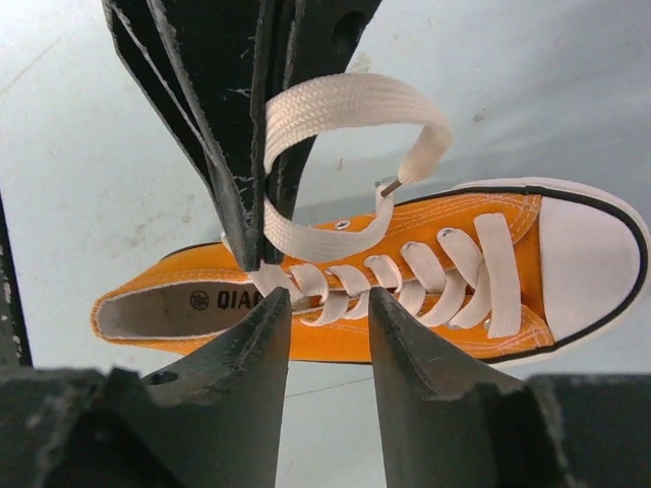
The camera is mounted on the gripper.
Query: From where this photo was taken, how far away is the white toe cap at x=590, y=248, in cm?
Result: roughly 17.8 centimetres
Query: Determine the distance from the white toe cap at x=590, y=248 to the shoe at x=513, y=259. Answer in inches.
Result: roughly 1.4 inches
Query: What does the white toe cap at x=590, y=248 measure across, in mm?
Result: roughly 38 millimetres
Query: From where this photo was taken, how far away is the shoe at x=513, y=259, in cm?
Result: roughly 17.2 centimetres
